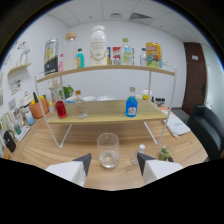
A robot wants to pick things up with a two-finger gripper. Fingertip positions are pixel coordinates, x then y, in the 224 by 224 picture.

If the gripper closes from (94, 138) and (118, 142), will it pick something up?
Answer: No

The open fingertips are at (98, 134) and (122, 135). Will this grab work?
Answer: No

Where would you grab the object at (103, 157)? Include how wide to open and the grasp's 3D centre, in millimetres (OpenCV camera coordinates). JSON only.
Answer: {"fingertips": [[94, 147], [121, 145]], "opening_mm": 83, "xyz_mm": [-12, 102, 247]}

